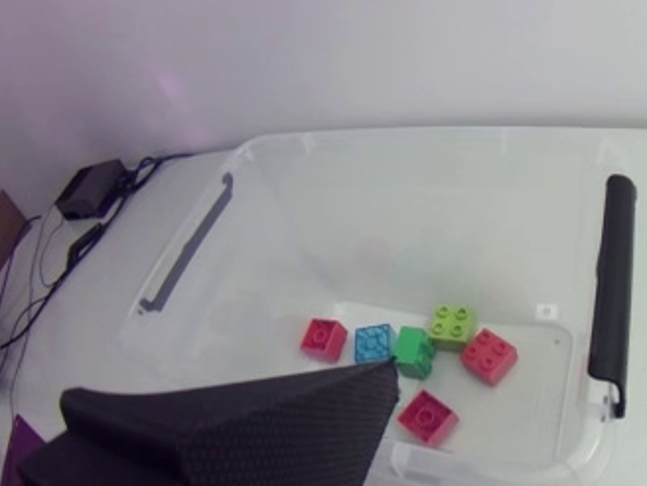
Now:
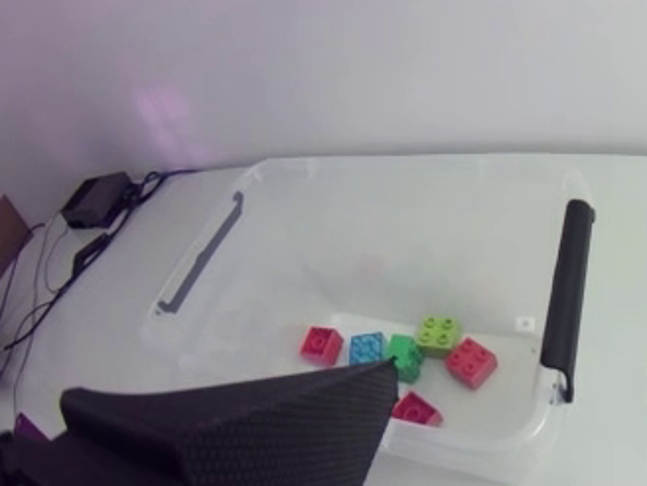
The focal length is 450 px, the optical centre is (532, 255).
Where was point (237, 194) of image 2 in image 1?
[227, 176]
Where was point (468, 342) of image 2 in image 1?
[485, 334]
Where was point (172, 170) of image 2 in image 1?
[167, 155]
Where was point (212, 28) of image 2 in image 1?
[204, 3]
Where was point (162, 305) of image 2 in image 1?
[144, 303]
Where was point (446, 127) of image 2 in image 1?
[455, 100]
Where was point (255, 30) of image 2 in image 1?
[249, 3]
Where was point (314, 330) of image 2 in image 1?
[315, 323]
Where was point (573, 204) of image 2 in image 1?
[613, 180]
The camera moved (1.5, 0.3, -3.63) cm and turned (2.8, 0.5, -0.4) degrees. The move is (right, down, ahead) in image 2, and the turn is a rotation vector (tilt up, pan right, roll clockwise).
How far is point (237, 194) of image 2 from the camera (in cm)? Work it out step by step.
In image 1: (227, 176)
Lens distortion: too large to triangulate
Depth ≈ 30.9 cm
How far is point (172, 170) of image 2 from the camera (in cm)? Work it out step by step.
In image 1: (167, 155)
Lens distortion: too large to triangulate
Depth ≈ 68.1 cm
